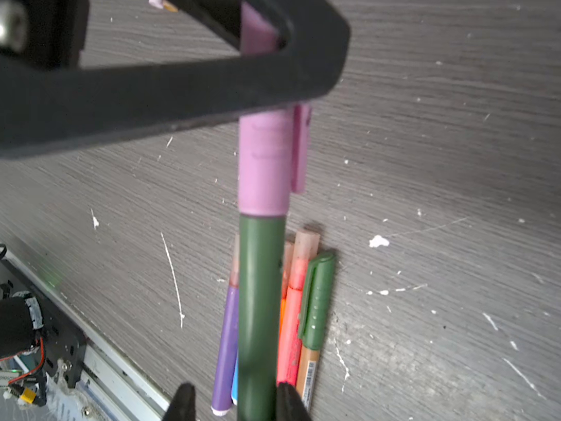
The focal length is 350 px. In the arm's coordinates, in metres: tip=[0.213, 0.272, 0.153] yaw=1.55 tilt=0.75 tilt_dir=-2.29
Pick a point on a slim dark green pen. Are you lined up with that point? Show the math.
Slim dark green pen: at (260, 318)
Going straight down, the gripper lands at: (381, 290)
Gap right in the image ≈ 0.011 m, ignoring height (the point only appears left of the landing spot because of the viewpoint)
Gap up in the image ≈ 0.025 m, ignoring height (the point only appears below the landing spot because of the viewpoint)
Image right, in the arm's axes = (cos(yaw), sin(yaw)) = (cos(1.55), sin(1.55)) = (0.021, 1.000)
Image up, in the arm's axes = (-sin(yaw), cos(yaw)) = (-1.000, 0.021)
Move = gap right * image right + gap up * image up = 0.011 * (0.021, 1.000) + 0.025 * (-1.000, 0.021) = (-0.025, 0.012) m
Goal = tip + move = (0.213, 0.272) + (-0.025, 0.012) = (0.188, 0.284) m
Length of the move = sqrt((-0.025)^2 + 0.012^2) = 0.028 m
Lined up (within 0.02 m)? 0.028 >= 0.02, so no
